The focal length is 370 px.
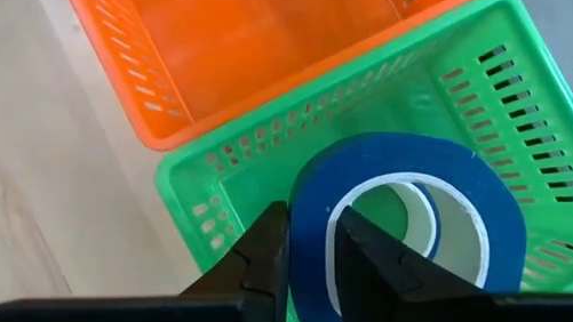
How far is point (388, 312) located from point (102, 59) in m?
0.116

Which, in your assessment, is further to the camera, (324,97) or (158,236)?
(158,236)

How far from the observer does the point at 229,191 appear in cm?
18.0

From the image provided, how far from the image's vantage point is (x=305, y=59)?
7.44 inches

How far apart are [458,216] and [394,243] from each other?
38mm

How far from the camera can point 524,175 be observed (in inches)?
6.50

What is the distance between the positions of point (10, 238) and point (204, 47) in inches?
5.09

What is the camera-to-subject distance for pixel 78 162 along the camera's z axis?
0.175 metres

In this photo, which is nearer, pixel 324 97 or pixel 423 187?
pixel 423 187

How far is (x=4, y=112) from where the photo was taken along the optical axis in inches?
6.80

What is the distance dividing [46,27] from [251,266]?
0.179 m

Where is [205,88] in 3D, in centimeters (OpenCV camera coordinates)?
(-4.0, -3.6, 18.2)

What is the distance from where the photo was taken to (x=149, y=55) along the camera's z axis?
6.70 inches

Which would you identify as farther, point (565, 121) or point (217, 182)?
point (217, 182)

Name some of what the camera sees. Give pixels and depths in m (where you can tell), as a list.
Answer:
- smooth blue tape ring (406,226)
- slotted green plastic basket (246,179): 0.180 m

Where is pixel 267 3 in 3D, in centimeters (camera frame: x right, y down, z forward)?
(-1.0, -8.2, 18.9)

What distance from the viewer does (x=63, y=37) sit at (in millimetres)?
178

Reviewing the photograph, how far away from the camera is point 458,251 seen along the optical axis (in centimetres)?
10.9
